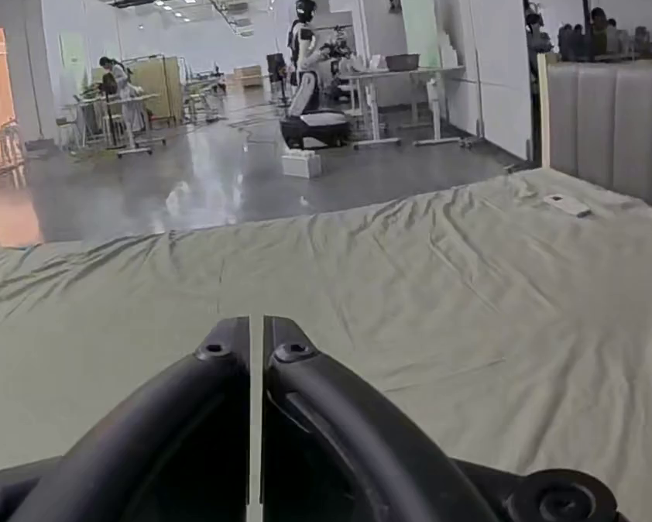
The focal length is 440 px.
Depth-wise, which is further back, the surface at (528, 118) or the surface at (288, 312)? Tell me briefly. That would be the surface at (528, 118).
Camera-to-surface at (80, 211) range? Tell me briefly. The depth is 3.26 metres.
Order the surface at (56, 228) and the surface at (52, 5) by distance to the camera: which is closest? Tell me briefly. The surface at (56, 228) is closest.
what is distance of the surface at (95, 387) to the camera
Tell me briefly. Maybe 0.63 metres.
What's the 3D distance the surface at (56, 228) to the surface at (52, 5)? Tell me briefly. Best guess: 5.22 metres.
